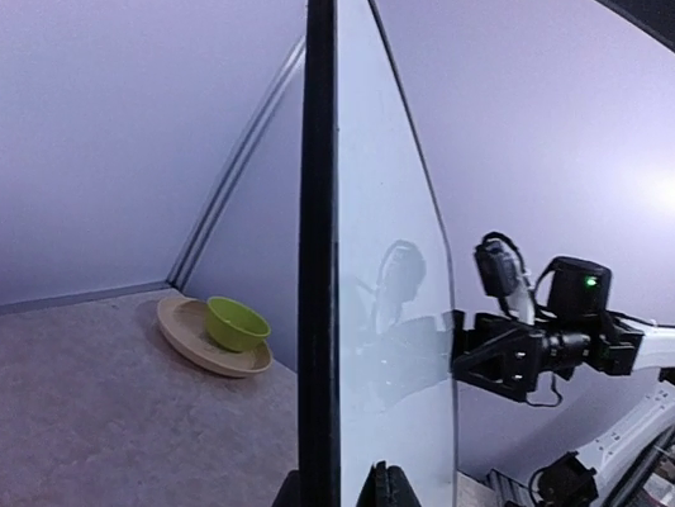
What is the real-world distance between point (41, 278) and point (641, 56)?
111.0 centimetres

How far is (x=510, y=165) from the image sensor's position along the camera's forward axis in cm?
76.0

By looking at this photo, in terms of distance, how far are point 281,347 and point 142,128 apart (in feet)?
1.600

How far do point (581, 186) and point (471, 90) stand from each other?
0.886ft

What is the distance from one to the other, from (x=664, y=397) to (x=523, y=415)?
28.4 cm

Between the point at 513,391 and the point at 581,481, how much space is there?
11.50 inches

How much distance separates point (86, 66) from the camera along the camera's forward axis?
0.419 meters

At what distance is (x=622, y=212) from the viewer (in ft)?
2.345

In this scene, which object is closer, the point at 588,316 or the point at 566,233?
the point at 588,316

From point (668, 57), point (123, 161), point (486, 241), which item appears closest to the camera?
point (486, 241)

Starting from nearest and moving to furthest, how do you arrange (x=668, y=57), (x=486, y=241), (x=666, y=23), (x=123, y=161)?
(x=486, y=241) < (x=123, y=161) < (x=668, y=57) < (x=666, y=23)

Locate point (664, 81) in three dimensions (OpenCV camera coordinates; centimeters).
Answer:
(65.1, -34.7, 68.3)

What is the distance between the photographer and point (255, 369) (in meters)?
0.669

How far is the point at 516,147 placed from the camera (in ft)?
2.482

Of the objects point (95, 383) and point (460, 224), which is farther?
point (460, 224)

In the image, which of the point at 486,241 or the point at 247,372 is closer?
the point at 486,241

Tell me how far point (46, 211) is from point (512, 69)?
0.799 meters

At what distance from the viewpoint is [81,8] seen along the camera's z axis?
363mm

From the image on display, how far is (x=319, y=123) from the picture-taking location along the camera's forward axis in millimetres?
77

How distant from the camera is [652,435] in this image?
20.50 inches

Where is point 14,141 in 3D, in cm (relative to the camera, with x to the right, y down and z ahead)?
(-34.2, -12.1, 37.9)

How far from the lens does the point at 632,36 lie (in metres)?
0.693

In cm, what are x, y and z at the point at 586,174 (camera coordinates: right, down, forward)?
(45.8, -14.8, 72.8)
